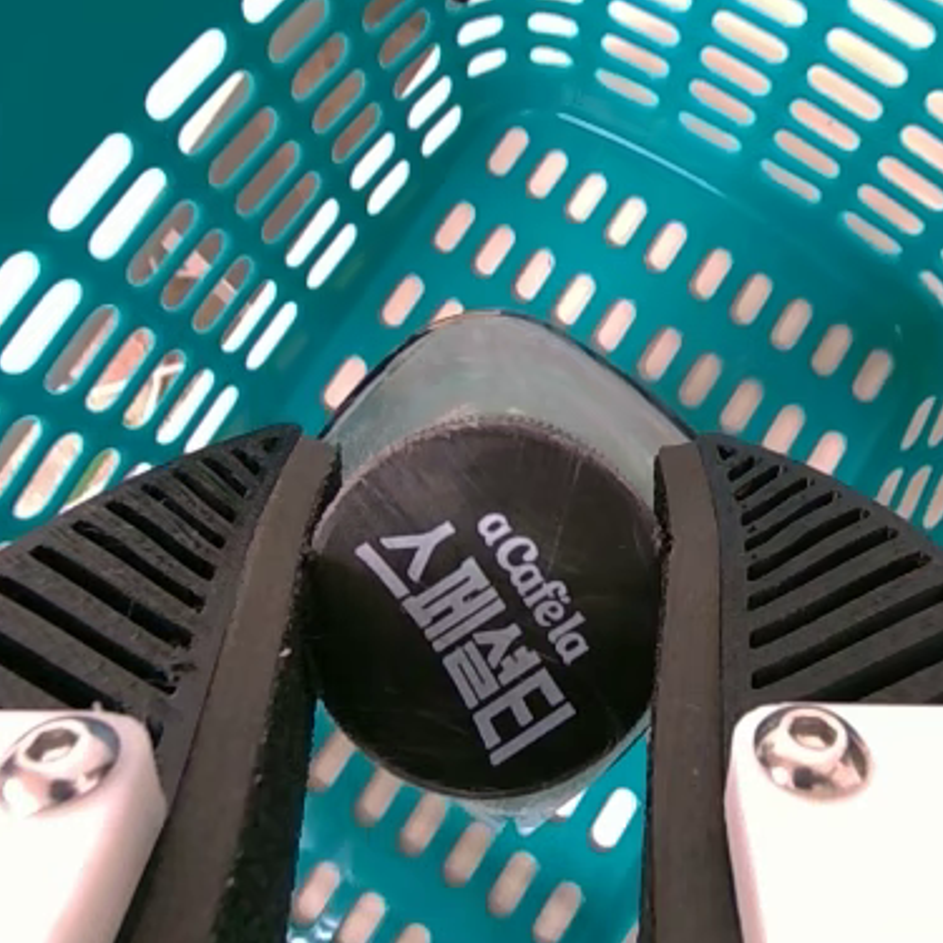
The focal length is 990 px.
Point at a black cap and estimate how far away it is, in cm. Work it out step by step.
Pixel: (484, 579)
Edge pixels: (484, 418), (484, 798)
Size in the image = 798 - 418 = 380 px
Physical size: about 4.1 cm
Distance from the camera = focal length * physical size / size in the image = 990 * 4.1 / 380 = 10.7 cm
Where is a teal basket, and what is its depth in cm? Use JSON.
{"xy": [904, 147], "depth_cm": 30.4}
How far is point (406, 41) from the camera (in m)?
0.306
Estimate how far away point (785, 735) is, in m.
0.067
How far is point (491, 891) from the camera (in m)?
0.326
